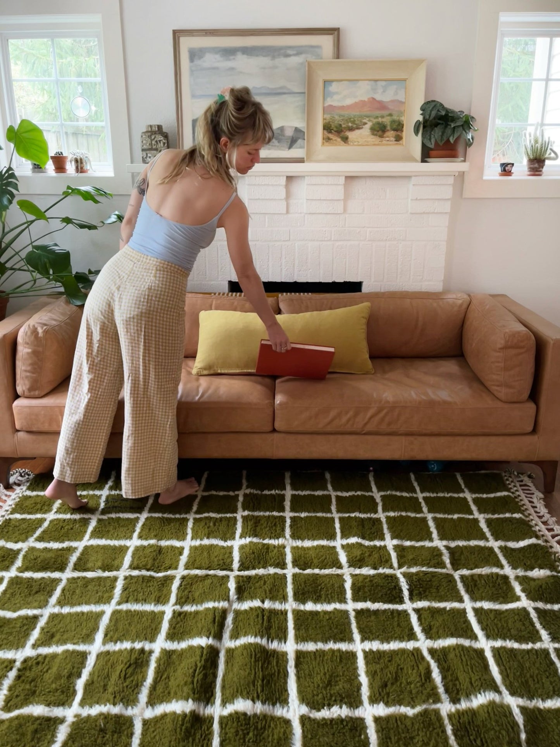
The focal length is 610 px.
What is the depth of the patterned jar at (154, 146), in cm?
314.1
